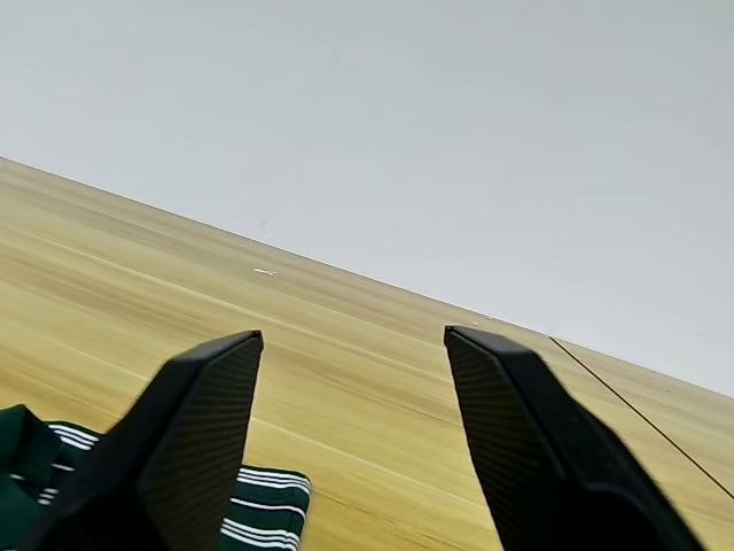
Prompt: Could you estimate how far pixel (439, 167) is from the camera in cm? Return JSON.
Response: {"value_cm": 53}

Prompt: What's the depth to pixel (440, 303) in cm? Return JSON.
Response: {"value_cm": 63}

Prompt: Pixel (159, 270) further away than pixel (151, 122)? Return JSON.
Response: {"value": false}

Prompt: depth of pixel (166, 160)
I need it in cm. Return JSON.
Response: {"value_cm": 62}

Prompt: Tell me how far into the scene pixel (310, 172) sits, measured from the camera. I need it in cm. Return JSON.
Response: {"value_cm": 58}

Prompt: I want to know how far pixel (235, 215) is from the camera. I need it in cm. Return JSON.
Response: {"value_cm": 63}

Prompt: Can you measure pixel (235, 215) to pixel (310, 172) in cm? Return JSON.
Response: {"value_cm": 16}

